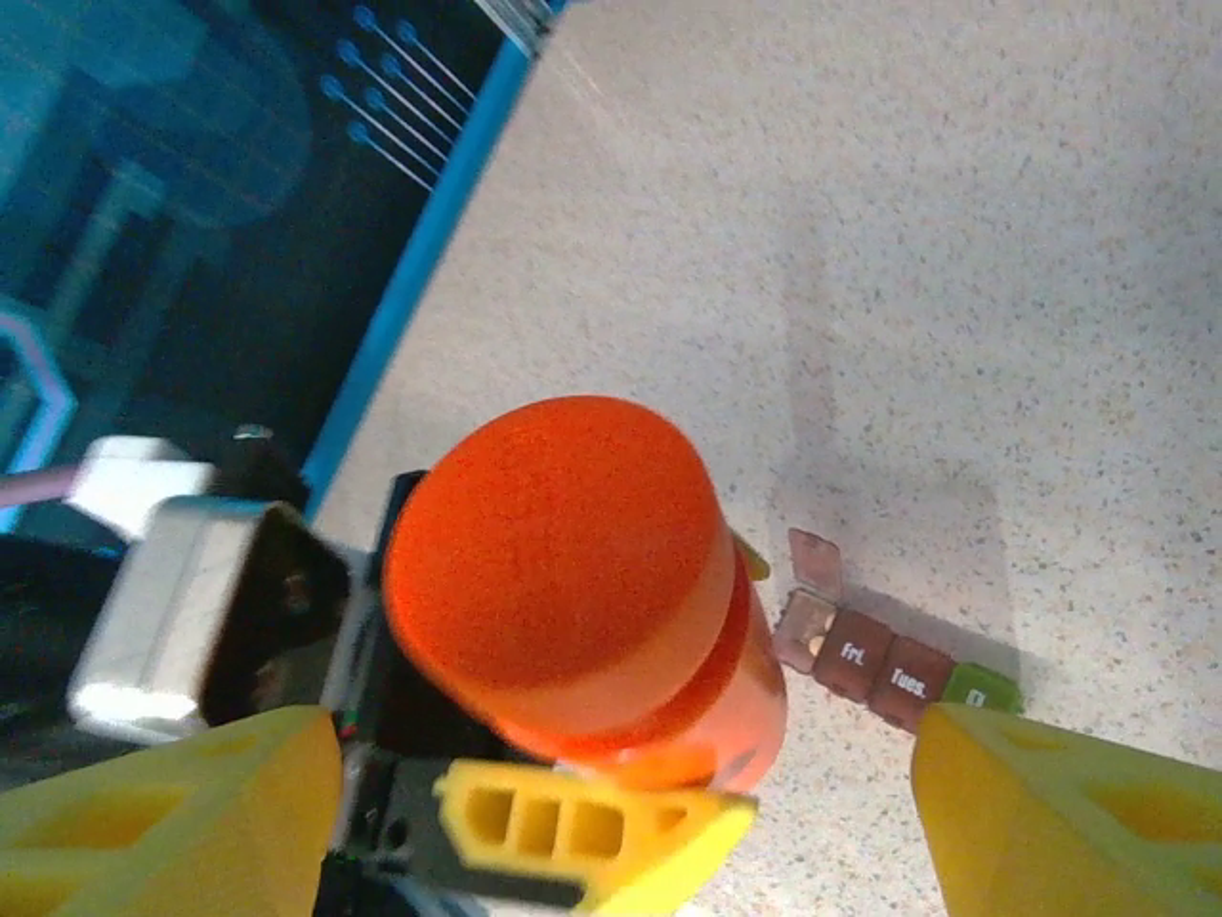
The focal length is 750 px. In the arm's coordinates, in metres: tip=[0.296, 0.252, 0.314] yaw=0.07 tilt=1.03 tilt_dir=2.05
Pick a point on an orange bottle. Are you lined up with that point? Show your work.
Orange bottle: pixel (569, 591)
Spot straight below the gripper: (1015, 791)
Gap right in the picture ≈ -0.005 m
Gap up in the picture ≈ 0.018 m
Picture right, in the arm's axes = (cos(yaw), sin(yaw)) = (cos(0.07), sin(0.07)) = (0.998, 0.070)
Picture up, in the arm's axes = (-sin(yaw), cos(yaw)) = (-0.070, 0.998)
Move = gap right × picture right + gap up × picture up = -0.005 × (0.998, 0.070) + 0.018 × (-0.070, 0.998) = (-0.006, 0.018) m
Goal = tip + move = (0.296, 0.252) + (-0.006, 0.018) = (0.290, 0.270) m
Distance to move = √((-0.006)² + 0.018²) = 0.019 m
Lined up (within 0.02 m)? 0.019 < 0.02, so yes
